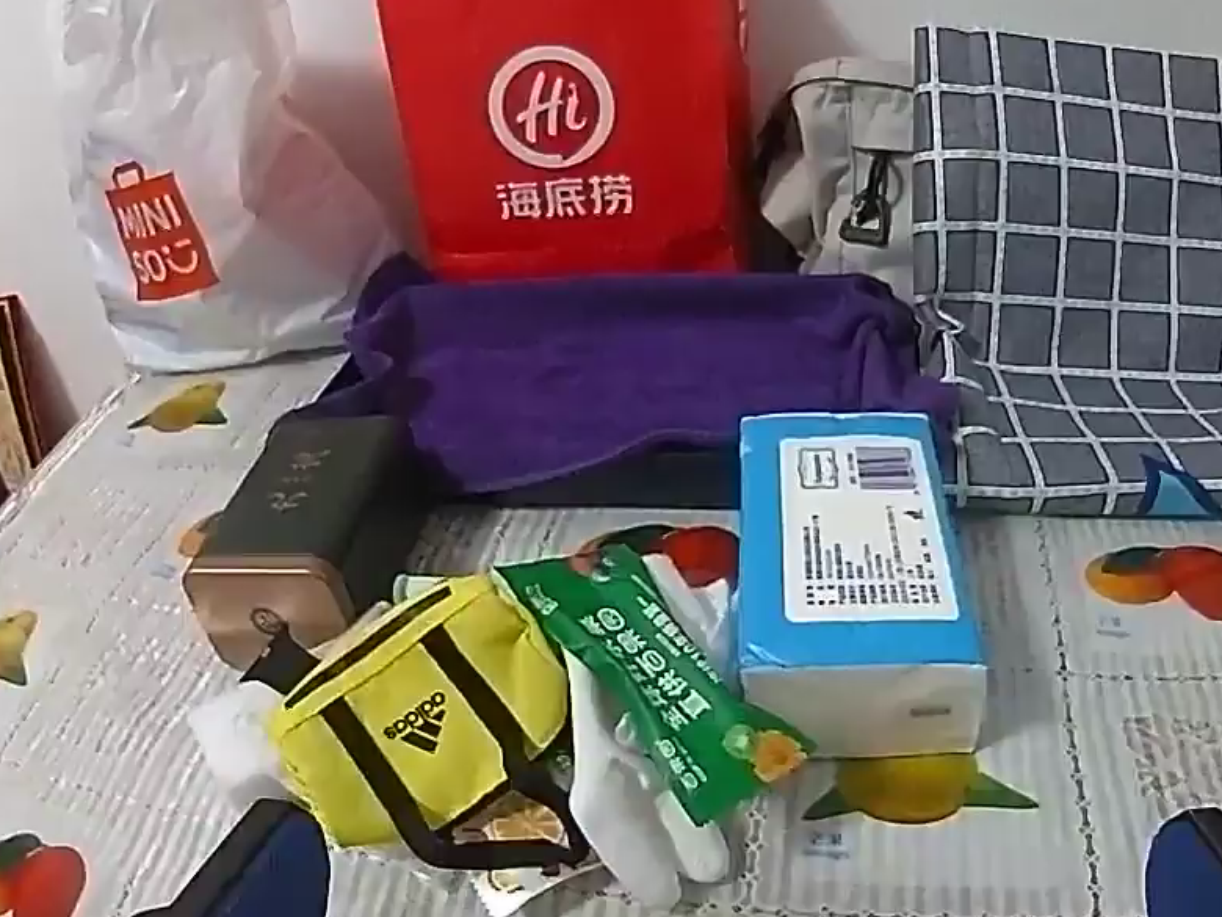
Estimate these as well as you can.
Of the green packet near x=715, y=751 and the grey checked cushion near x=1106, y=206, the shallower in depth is the green packet.
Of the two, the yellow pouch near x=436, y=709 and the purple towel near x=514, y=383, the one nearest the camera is the yellow pouch.
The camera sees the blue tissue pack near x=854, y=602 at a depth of 0.354 metres.
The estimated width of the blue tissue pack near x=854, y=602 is 0.085 metres.
